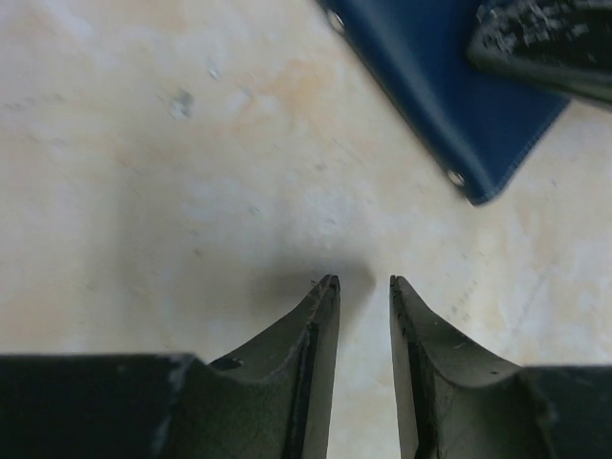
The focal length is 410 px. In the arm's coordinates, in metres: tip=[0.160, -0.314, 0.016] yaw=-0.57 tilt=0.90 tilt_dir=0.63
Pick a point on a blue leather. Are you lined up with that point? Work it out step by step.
Blue leather: pixel (479, 115)
Where the gripper would land if it went straight down: (348, 278)
Error right in the picture ≈ 0.049 m
Error up in the picture ≈ 0.064 m
Picture right, in the arm's axes = (cos(yaw), sin(yaw)) = (cos(-0.57), sin(-0.57)) = (0.842, -0.540)
Picture up, in the arm's axes = (-sin(yaw), cos(yaw)) = (0.540, 0.842)
Move = error right × picture right + error up × picture up = 0.049 × (0.842, -0.540) + 0.064 × (0.540, 0.842) = (0.076, 0.027) m
Goal = tip + move = (0.160, -0.314) + (0.076, 0.027) = (0.236, -0.287) m
Length of the move = √(0.076² + 0.027²) = 0.081 m
Lined up (within 0.02 m)? 0.081 ≥ 0.02, so no
